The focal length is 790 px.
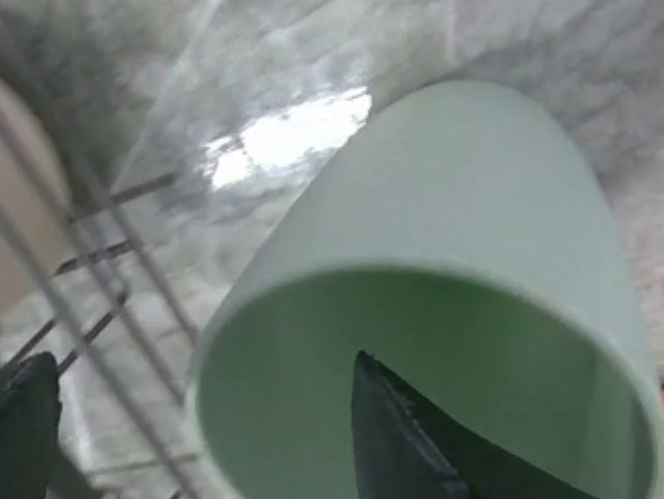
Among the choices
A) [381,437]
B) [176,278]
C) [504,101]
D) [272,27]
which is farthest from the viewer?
[176,278]

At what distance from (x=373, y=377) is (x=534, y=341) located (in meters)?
0.07

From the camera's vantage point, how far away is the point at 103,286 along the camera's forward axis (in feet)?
0.89

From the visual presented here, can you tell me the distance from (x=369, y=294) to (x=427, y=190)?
2.41 inches

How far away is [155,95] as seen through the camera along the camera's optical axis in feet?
0.75

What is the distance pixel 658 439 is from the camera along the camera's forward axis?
12.0 cm

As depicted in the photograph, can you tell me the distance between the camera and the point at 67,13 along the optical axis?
0.725 ft

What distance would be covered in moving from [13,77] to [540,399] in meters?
0.18

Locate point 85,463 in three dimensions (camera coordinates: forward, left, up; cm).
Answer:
(33.0, 10.7, -9.3)

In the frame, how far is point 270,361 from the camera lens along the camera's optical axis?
6.13 inches

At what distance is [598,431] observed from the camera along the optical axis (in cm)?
15.0

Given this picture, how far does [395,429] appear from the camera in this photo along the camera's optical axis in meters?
0.11

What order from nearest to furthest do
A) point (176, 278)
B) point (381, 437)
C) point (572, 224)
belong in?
point (381, 437), point (572, 224), point (176, 278)

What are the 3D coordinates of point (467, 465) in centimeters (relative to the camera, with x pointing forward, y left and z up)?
(9.4, -1.6, -2.5)

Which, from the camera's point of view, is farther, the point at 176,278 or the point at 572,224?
the point at 176,278

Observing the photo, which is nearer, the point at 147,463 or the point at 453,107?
the point at 453,107

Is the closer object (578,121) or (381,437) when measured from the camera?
(381,437)

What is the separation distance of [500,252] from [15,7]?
173 mm

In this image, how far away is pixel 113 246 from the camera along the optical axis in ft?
0.86

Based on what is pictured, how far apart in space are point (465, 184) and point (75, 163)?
5.98 inches

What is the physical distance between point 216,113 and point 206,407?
111mm

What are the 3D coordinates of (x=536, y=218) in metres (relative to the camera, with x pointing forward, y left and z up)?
(0.132, -0.032, 0.005)

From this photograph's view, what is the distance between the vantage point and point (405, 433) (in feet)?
0.35
